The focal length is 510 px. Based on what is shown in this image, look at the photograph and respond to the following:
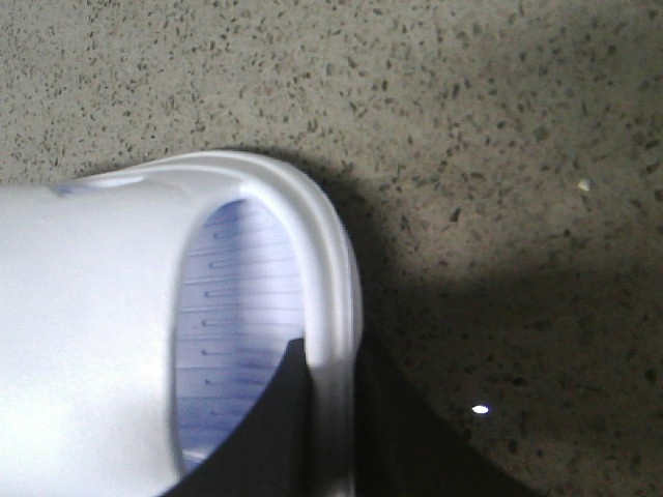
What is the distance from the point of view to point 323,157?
0.484ft

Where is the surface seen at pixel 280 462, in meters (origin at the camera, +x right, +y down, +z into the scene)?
(-0.007, 0.030, 0.068)

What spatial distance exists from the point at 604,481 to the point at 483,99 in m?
0.09

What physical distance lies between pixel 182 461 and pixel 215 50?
4.92 inches

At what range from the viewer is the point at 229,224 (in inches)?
5.50

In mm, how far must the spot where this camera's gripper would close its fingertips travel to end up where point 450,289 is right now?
35

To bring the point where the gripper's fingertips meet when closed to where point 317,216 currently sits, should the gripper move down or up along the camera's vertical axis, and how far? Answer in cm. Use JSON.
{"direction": "up", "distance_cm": 3.7}

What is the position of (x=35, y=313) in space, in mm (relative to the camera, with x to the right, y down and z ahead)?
(-80, 20, 136)

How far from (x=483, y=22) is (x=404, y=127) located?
3.2 cm

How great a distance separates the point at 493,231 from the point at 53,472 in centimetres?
12.6

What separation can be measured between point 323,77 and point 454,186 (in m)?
0.05

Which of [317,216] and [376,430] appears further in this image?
[317,216]

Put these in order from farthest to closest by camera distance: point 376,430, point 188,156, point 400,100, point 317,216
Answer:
1. point 188,156
2. point 400,100
3. point 317,216
4. point 376,430

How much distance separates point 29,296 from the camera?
13.8 cm

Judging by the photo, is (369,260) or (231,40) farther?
(231,40)

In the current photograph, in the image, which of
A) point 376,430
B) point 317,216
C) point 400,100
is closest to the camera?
point 376,430

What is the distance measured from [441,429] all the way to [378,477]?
0.02 metres

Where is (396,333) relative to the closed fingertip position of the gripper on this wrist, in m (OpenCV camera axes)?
(0.015, -0.007, 0.016)

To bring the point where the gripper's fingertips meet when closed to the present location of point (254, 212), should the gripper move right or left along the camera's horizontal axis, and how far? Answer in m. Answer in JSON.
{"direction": "left", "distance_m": 0.023}

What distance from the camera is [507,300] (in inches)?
4.77

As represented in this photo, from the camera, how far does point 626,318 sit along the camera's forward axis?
110 millimetres

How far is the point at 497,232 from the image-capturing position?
0.405 feet

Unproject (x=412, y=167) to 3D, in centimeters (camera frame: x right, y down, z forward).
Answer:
(2.1, -1.9, 13.5)

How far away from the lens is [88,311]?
0.13 m

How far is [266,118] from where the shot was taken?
158 millimetres

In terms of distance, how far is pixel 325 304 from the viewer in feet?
0.34

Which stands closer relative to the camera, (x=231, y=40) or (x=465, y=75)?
(x=465, y=75)
